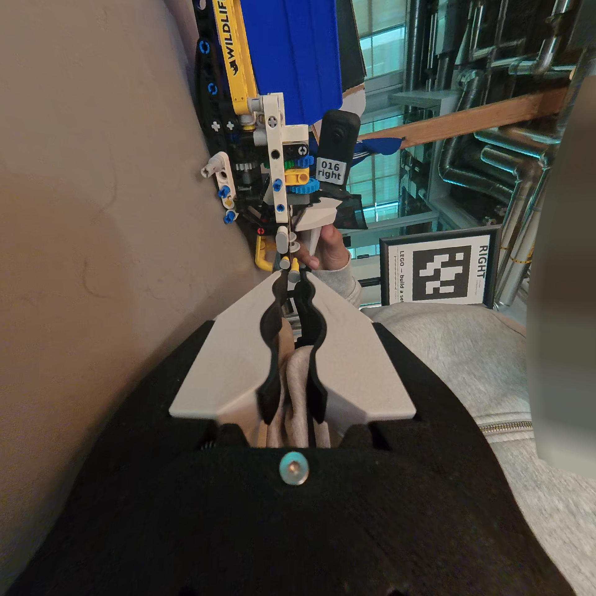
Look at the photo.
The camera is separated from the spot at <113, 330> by 74 millimeters.
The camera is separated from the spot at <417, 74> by 4638 millimeters.
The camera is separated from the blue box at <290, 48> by 286 millimeters.
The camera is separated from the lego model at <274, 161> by 145 millimeters.
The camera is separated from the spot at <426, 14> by 4266 millimeters.
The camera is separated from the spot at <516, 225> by 2398 millimeters.
